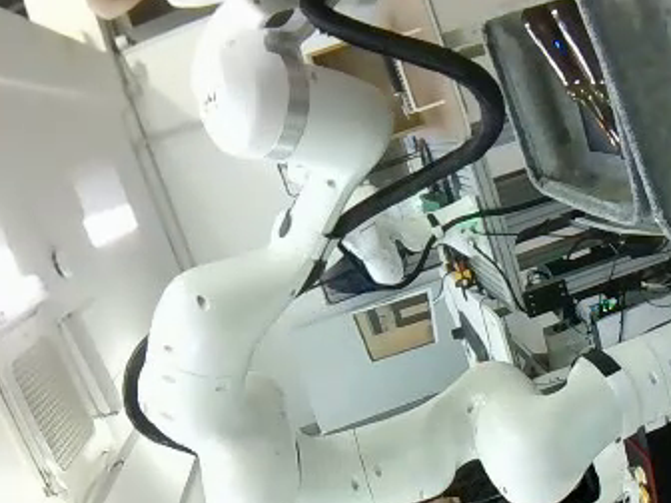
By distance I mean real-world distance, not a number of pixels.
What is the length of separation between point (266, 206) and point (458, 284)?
3563 millimetres

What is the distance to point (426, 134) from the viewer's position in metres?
2.531

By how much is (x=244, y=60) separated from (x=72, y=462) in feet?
8.462

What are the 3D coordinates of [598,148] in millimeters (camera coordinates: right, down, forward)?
(303, -127, 800)

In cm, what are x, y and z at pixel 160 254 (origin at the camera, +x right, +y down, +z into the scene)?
(-126.9, 0.1, 514.3)

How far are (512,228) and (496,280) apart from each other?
0.865 feet

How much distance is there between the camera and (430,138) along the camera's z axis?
8.506 ft

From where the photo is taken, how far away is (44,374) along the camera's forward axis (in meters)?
2.840

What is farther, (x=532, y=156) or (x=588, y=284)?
(x=588, y=284)

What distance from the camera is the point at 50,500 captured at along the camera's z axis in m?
2.484

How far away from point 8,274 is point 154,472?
127.7 centimetres

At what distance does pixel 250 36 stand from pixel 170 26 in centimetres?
556.5

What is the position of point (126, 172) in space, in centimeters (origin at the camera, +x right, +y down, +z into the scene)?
(-149.0, -58.7, 500.7)

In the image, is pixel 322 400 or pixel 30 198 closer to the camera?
pixel 30 198

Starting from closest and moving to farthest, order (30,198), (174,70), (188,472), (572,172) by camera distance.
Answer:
(572,172) < (30,198) < (188,472) < (174,70)

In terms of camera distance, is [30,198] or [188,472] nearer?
[30,198]

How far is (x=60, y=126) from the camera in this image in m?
4.051

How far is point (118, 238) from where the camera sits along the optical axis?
4357 mm

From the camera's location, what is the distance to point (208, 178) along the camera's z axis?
573.5 cm

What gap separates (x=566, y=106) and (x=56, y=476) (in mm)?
2411

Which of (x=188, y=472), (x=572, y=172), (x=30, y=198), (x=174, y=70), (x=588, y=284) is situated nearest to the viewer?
(x=572, y=172)

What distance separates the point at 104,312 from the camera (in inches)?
147.13

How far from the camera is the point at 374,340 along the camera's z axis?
3.207m
